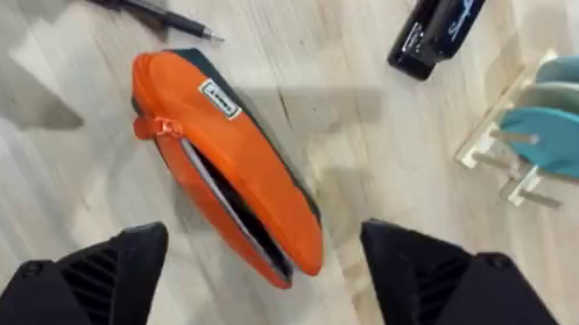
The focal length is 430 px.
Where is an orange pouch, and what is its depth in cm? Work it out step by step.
Pixel: (239, 182)
Opposite edges: (138, 56), (319, 272)
Span in the image = √((319 − 138)² + (272 − 56)²) = 282 px
Physical span ≈ 22.6 cm
Distance = focal length × physical span / span in the image = 430 × 22.6 / 282 = 34.5 cm
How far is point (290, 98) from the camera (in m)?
0.398
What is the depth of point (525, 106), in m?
0.367
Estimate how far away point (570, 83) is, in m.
0.341
